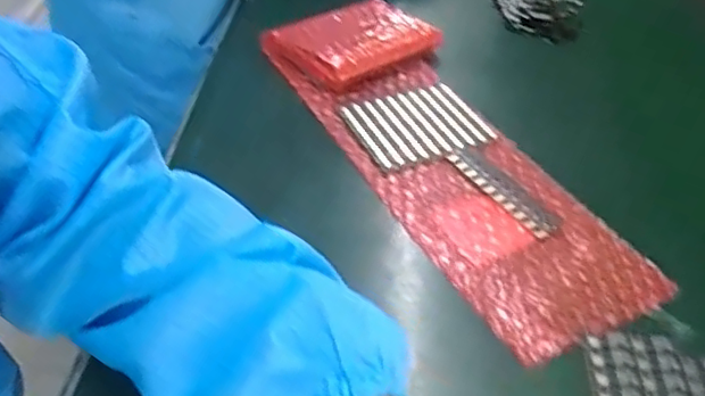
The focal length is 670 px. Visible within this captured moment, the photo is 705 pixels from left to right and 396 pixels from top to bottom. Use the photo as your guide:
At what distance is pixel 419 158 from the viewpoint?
483mm

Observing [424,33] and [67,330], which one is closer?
[67,330]

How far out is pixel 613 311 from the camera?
385 millimetres

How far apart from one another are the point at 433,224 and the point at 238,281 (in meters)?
0.197

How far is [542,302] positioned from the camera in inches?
15.23

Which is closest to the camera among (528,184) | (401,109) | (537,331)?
(537,331)

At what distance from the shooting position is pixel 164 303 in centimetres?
27.9

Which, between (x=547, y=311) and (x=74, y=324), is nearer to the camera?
(x=74, y=324)

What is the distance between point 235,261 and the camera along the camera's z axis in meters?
0.275

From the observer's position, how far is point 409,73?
0.568 metres

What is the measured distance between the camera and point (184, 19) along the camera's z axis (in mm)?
763

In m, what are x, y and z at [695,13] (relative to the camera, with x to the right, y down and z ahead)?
(0.469, -0.253, 0.918)

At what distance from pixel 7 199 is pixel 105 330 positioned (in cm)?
7.9

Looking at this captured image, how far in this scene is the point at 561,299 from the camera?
0.388m

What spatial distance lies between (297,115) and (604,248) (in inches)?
9.71

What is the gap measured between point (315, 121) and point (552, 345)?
0.248 meters

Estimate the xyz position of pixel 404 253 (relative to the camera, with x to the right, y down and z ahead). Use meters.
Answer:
(0.033, 0.036, 0.434)

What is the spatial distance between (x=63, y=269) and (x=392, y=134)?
264mm

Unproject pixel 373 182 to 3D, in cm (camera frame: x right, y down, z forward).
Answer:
(1.5, -1.1, 46.3)

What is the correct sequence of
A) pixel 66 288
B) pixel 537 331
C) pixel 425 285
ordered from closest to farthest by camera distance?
1. pixel 66 288
2. pixel 537 331
3. pixel 425 285

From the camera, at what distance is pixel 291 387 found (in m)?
0.244

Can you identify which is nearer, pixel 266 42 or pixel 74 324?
pixel 74 324

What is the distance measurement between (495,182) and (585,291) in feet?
0.345
